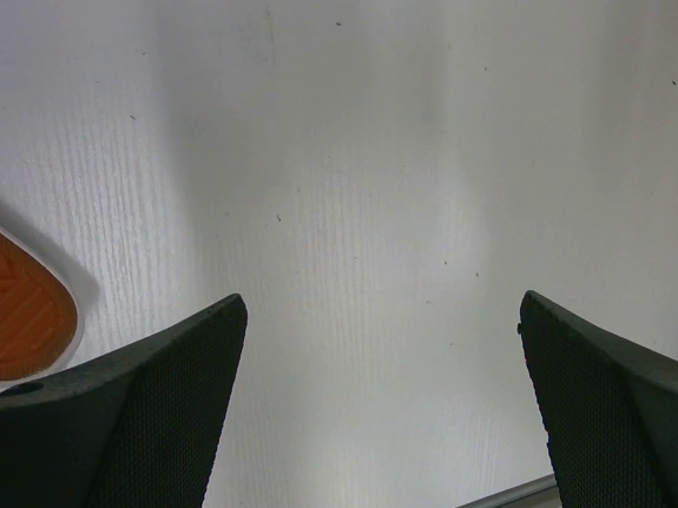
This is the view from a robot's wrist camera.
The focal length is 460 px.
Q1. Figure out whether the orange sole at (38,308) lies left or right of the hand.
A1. left

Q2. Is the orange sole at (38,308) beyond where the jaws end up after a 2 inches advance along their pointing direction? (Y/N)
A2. N.

